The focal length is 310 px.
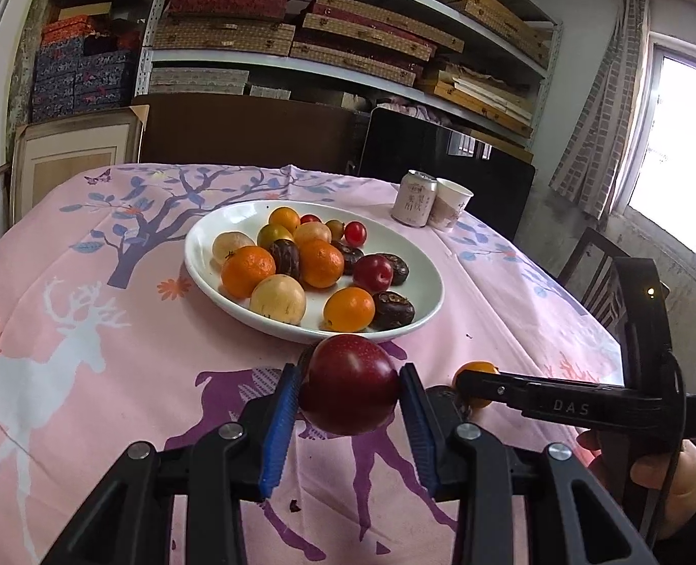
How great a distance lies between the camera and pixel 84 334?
0.174 m

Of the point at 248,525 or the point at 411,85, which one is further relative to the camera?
the point at 411,85

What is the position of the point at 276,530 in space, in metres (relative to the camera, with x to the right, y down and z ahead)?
(-0.037, 0.125, 0.119)

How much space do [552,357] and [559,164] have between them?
1.508 metres

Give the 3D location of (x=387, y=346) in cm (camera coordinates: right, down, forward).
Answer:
(3.3, 5.4, 25.9)

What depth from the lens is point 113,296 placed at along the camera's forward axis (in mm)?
218

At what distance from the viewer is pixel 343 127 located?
3.793 feet

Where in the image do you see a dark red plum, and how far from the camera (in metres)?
(349, 384), 0.109 metres

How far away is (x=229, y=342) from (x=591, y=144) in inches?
67.18

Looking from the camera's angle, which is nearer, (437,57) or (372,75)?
(372,75)

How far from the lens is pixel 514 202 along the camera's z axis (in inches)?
57.62

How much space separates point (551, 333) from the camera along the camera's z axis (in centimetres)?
33.8

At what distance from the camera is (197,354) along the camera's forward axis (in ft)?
0.659

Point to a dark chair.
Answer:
(602, 276)

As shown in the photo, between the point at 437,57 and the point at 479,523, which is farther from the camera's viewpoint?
the point at 437,57

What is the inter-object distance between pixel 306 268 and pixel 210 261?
92 mm

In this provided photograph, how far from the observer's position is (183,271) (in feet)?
0.898

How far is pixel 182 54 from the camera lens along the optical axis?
0.810 meters

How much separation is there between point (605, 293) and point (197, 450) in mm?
1055
